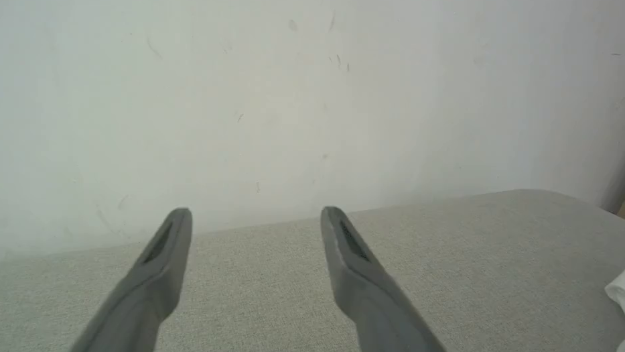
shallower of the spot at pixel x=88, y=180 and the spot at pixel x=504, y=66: the spot at pixel x=88, y=180
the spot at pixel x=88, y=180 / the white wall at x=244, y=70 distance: 29.7 centimeters
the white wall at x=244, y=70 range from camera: 48.8 centimeters
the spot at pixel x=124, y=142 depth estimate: 46.4 centimeters
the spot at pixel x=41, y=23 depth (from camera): 36.3 centimeters
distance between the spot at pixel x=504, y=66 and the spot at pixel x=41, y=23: 77.6 centimeters
